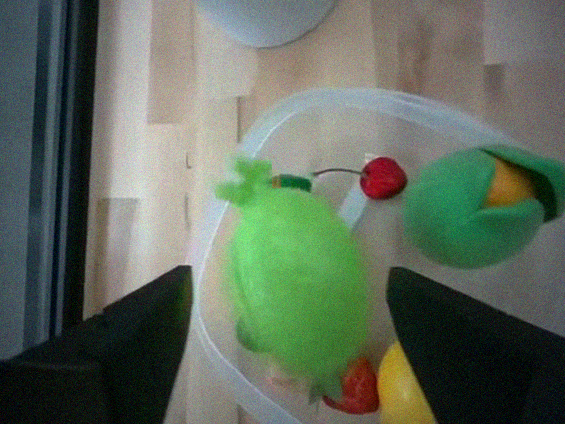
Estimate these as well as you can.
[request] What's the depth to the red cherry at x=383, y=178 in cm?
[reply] 25.4
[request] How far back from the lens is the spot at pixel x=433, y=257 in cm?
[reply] 20.1
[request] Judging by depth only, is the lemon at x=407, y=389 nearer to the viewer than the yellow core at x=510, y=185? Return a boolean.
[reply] False
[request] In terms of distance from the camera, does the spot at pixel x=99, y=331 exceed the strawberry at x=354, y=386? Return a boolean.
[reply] False
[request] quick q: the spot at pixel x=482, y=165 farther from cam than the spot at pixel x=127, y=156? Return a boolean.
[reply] False
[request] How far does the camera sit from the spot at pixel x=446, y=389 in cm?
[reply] 8.0
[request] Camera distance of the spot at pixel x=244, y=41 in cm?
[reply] 31.0
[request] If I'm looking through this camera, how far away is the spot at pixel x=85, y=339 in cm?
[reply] 6.1
